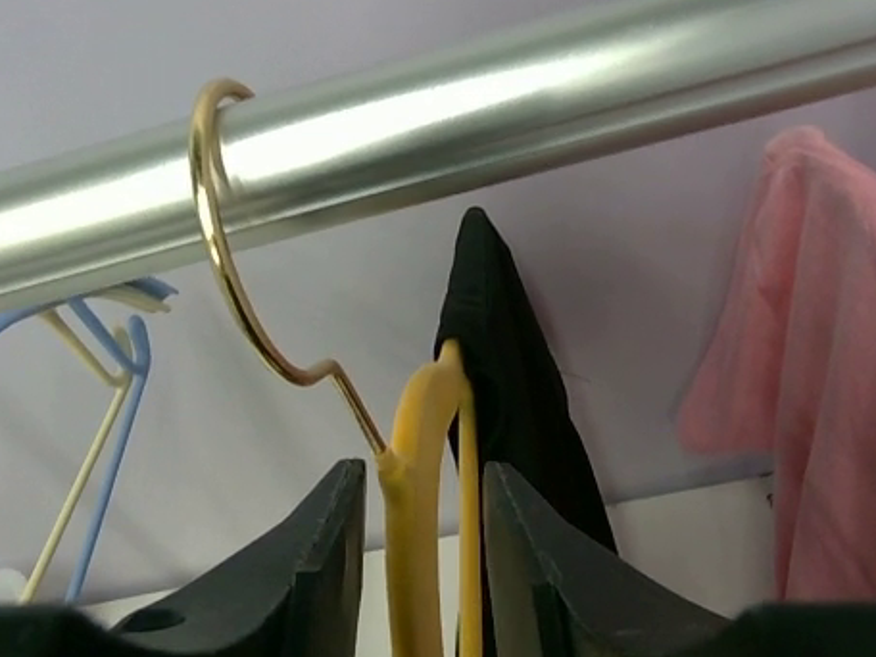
depth at the cloth seen at <823, 371>: 30.7cm
the cloth seen at <823, 371> left or right of hand: Right
